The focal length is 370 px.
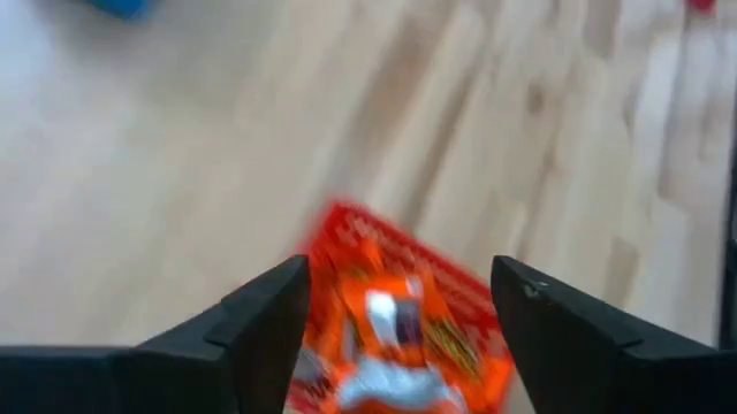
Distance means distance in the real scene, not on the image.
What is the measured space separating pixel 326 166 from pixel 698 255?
386 millimetres

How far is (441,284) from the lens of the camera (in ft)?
0.777

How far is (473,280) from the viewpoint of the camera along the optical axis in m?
0.240

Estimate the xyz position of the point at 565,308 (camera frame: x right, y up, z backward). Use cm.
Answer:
(3.8, -1.9, -7.2)

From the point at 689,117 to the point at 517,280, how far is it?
47.9 cm

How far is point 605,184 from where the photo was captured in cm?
36.0

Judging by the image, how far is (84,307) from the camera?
220 mm

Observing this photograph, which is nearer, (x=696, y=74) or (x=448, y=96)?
(x=448, y=96)

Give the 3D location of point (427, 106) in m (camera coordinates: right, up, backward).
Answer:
(0.049, 0.090, -0.322)

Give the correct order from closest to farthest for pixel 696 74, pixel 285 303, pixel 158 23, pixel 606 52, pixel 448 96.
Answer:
1. pixel 285 303
2. pixel 158 23
3. pixel 448 96
4. pixel 606 52
5. pixel 696 74

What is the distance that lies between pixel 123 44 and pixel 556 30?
399 millimetres

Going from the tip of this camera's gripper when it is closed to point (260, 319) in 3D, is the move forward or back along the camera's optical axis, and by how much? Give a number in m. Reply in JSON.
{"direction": "back", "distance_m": 0.040}

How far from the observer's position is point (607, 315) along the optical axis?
6.9cm

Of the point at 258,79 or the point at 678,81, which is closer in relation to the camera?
the point at 258,79

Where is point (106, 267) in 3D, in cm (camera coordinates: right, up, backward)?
(-16.3, -3.5, -22.7)

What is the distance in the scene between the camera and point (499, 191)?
323 millimetres

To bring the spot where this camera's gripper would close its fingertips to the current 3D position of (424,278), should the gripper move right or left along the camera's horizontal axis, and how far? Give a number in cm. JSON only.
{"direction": "right", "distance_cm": 2.3}

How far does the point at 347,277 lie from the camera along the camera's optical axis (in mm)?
221

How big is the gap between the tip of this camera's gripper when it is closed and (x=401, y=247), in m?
0.130

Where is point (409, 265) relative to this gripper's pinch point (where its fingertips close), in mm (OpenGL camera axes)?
(14, -16, -125)

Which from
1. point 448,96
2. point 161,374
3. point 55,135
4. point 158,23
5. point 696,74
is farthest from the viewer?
point 696,74

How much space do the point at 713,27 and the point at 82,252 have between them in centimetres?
70.9

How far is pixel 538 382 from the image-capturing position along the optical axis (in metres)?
0.083

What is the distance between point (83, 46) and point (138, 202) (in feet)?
0.385

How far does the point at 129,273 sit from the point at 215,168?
0.281 ft

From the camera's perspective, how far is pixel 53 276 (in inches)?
8.61

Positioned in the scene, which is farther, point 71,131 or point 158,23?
point 158,23
